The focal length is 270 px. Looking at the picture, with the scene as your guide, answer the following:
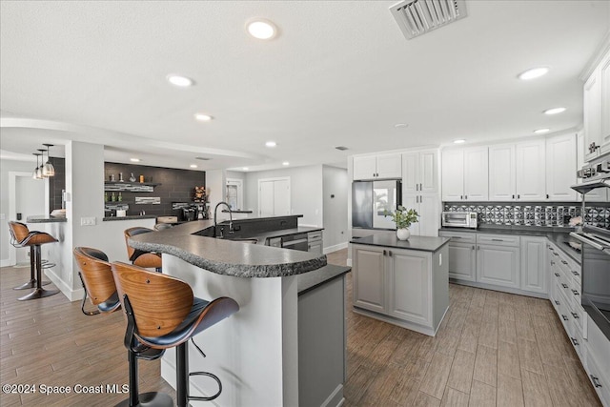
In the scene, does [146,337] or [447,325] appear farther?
[447,325]

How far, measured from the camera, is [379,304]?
3.06 meters

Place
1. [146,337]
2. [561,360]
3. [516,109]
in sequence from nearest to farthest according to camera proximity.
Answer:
1. [146,337]
2. [561,360]
3. [516,109]

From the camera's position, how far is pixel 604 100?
1749 millimetres

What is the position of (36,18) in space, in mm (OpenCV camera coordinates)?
(-1376, -949, 1392)

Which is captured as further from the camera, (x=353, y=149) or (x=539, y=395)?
(x=353, y=149)

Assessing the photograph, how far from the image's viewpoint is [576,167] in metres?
3.68

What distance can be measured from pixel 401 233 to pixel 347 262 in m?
2.81

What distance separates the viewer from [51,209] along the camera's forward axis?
5180mm

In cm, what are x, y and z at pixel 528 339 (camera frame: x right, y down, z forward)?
(220, 134, 268)

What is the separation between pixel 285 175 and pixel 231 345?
6.48 meters

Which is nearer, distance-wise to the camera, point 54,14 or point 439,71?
point 54,14

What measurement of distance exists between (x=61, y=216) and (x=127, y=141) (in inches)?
66.4

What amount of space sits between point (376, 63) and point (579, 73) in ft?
5.16

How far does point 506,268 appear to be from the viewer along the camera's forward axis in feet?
13.1

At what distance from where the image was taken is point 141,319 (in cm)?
122

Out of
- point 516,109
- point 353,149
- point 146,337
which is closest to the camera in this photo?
point 146,337

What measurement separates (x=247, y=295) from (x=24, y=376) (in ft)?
7.40

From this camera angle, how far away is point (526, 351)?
2477 millimetres

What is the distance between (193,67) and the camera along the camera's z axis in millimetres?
1902

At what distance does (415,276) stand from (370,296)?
0.60 metres

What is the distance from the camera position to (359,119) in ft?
10.4

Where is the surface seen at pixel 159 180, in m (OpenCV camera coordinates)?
(-3.65, -0.57, 6.81)
